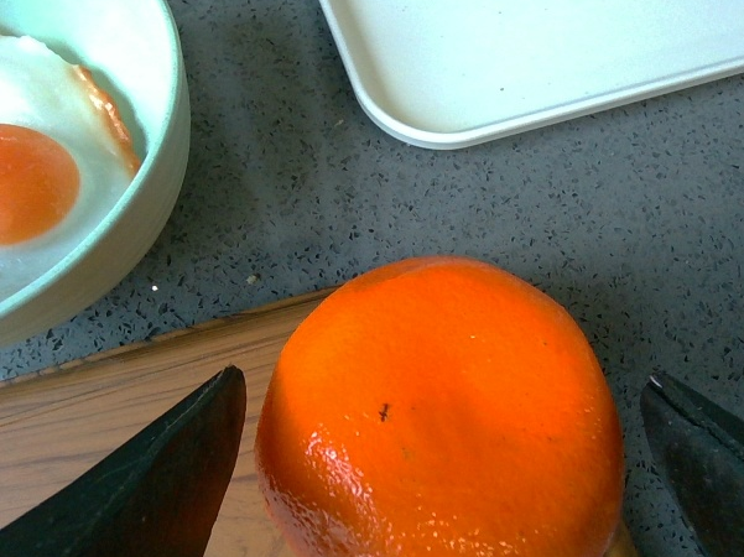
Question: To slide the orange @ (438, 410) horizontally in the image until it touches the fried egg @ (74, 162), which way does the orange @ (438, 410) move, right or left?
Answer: Left

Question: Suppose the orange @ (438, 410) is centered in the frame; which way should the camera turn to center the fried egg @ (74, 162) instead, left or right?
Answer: Left

